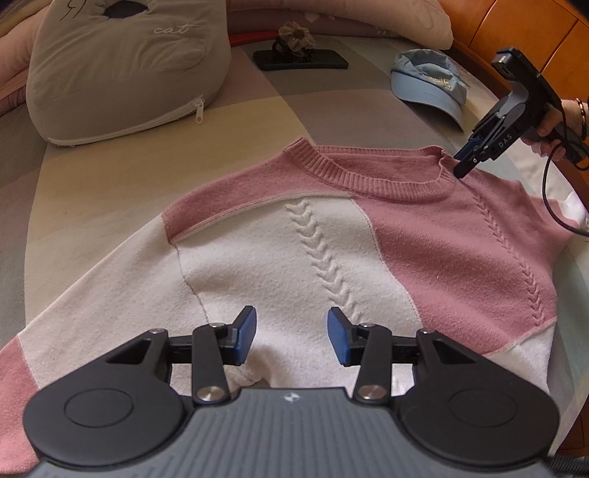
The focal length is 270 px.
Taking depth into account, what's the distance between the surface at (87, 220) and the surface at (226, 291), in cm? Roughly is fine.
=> roughly 17 cm
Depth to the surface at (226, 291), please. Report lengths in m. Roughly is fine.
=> The surface at (226, 291) sits about 0.21 m away.
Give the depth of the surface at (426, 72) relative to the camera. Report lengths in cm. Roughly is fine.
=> Depth: 41 cm.
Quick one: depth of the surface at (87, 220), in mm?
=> 217 mm.
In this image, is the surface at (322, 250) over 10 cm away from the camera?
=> yep
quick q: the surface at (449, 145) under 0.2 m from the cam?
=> nope
